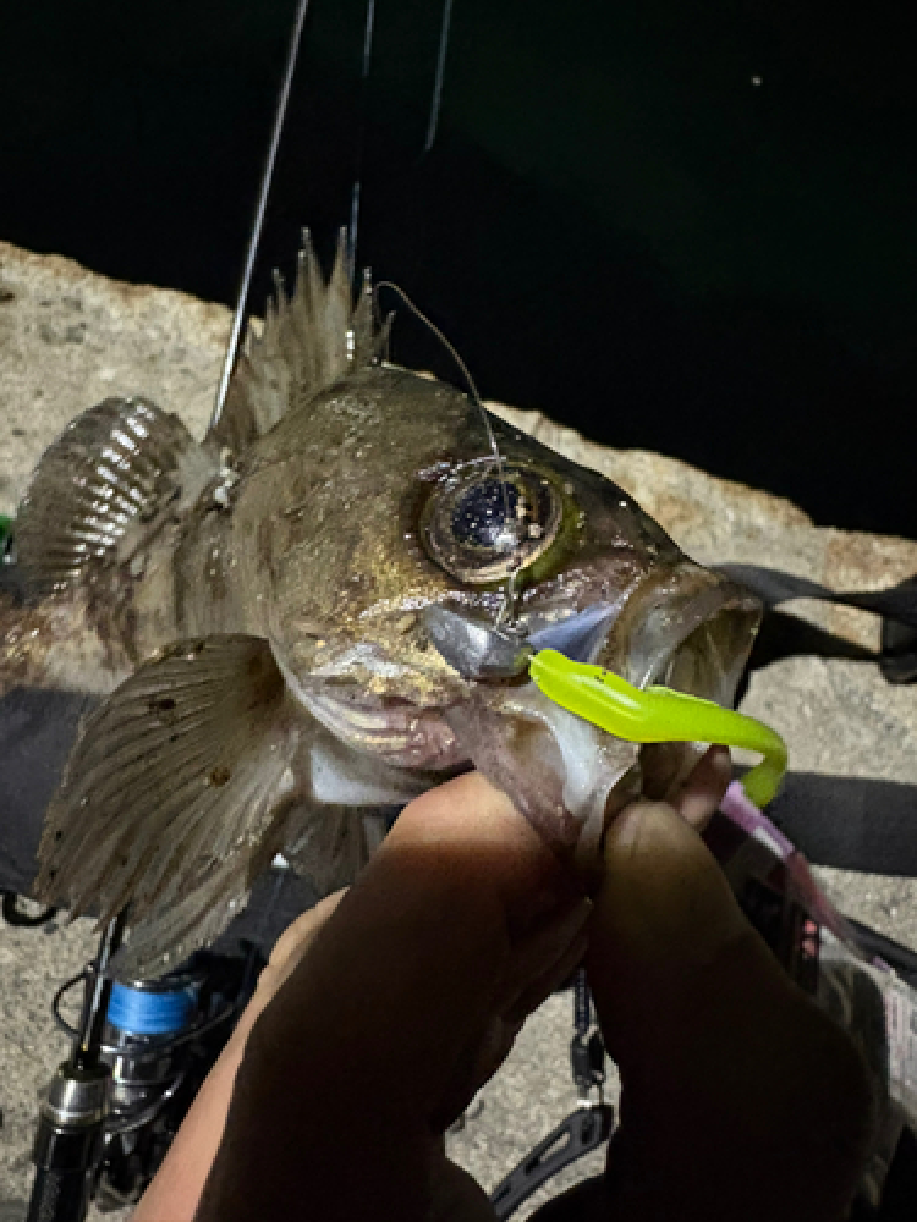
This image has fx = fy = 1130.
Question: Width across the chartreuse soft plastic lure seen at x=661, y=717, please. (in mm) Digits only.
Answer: 7

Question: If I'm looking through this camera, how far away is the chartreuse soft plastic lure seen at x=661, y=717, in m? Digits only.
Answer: 0.145

